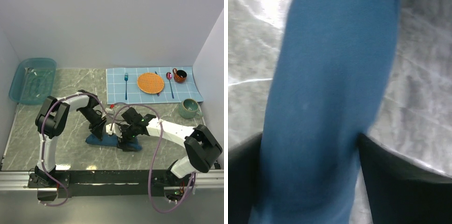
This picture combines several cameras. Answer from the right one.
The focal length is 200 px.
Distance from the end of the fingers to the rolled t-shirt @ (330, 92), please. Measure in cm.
approx 4.7 cm

